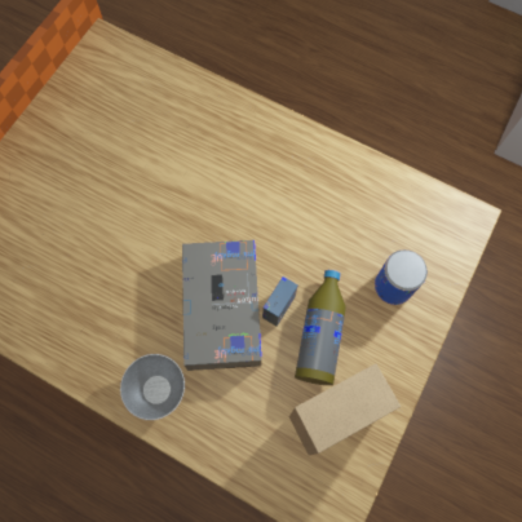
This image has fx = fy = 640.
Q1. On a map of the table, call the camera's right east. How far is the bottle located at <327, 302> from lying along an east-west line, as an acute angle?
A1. 78 deg

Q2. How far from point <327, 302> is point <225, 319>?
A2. 18.1cm

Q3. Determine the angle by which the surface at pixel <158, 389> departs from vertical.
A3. 90 deg

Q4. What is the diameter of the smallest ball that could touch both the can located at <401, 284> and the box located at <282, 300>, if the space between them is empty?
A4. 15.0cm

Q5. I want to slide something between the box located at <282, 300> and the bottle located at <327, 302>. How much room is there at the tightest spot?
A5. 2.6cm

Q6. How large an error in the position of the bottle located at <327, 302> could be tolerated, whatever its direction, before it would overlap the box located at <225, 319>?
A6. 6.0cm

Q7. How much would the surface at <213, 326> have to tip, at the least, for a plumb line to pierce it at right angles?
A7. 0 deg

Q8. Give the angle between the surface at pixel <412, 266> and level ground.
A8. 0 deg

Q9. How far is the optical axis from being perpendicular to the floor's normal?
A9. 73 deg

